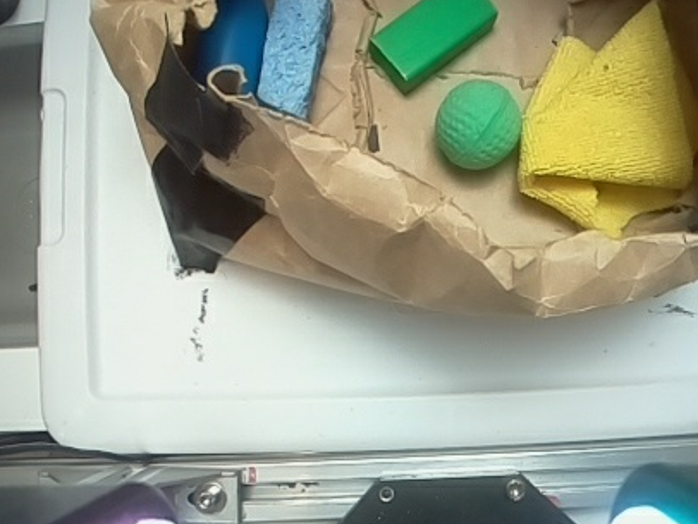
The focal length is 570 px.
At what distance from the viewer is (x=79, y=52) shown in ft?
1.033

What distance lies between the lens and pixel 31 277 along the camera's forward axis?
0.312 m

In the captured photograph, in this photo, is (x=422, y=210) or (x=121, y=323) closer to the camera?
(x=422, y=210)

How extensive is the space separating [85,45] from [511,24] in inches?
8.97

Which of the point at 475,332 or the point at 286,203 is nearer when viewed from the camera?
the point at 286,203

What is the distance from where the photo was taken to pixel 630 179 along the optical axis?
255 mm

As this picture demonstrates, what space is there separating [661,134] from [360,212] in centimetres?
16.3

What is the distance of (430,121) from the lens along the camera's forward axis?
29.5cm

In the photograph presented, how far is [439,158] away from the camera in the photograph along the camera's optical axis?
292mm

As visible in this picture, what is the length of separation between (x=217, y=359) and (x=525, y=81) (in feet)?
0.698

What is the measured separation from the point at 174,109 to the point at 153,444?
171 mm

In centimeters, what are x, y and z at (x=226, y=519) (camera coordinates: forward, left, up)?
(27.1, 6.2, -12.7)

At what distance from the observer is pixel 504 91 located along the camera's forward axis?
0.269m

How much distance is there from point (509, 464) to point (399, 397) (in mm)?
64

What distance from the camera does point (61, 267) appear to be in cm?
29.9

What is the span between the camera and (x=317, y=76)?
291 millimetres

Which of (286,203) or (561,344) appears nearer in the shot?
(286,203)

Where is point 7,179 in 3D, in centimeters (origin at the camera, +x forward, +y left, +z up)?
(32.2, 19.1, 4.7)

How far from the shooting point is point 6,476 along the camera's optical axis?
0.962ft

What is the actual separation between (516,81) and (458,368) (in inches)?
5.98

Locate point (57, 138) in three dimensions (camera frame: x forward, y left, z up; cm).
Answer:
(31.1, 15.6, 6.7)
